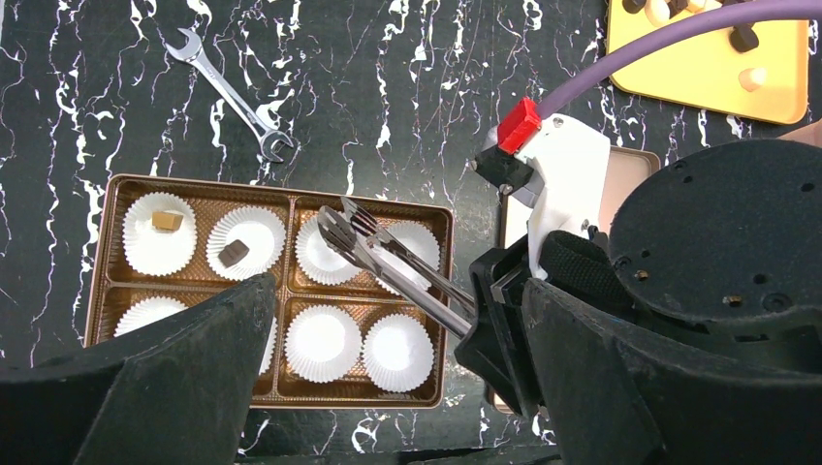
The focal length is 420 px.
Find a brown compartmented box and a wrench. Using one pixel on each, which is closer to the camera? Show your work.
Brown compartmented box: pixel (121, 286), depth: about 37.1 cm
Wrench: pixel (189, 53), depth: about 43.6 cm
Comparison: 37.1 < 43.6
Answer: brown compartmented box
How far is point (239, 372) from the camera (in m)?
0.119
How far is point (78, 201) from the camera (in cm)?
40.9
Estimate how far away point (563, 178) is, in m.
0.184
